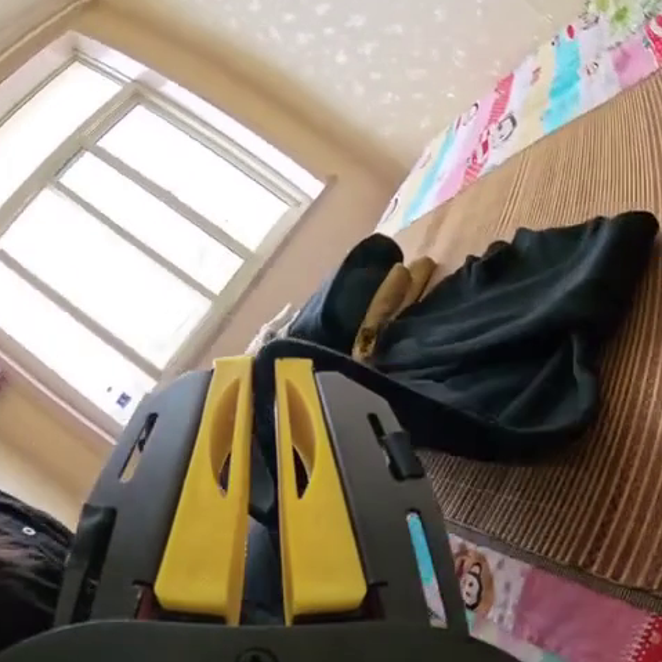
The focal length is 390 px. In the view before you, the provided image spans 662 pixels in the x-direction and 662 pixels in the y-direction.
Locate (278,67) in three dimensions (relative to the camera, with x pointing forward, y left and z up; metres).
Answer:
(1.951, 0.236, 1.517)

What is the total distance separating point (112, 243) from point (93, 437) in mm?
1084

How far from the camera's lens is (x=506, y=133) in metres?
1.04

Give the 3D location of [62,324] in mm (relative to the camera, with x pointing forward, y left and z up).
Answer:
(1783, 1447, 68)

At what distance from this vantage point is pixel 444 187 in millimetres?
1266

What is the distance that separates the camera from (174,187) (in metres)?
2.11

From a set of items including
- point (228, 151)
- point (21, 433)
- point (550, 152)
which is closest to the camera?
point (550, 152)

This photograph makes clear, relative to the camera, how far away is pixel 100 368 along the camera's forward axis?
1816mm

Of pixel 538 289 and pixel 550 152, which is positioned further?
pixel 550 152

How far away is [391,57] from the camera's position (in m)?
1.59

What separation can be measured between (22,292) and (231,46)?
1898 millimetres

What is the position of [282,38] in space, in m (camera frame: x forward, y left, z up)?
(1.752, 0.184, 1.564)

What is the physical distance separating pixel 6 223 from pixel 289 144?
179.6 cm

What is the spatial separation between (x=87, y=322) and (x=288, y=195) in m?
1.37

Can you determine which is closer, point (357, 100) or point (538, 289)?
point (538, 289)

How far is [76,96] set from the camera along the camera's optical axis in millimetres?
2068

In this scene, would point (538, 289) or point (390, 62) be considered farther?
point (390, 62)

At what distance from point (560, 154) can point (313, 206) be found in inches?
63.21

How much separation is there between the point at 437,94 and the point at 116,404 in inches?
88.05

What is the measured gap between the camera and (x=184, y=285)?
2.02 metres

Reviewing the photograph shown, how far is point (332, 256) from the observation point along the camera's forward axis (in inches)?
85.46

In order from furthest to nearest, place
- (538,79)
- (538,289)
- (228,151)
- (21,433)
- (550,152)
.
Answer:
(228,151), (21,433), (538,79), (550,152), (538,289)

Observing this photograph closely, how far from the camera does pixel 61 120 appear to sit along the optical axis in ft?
6.59
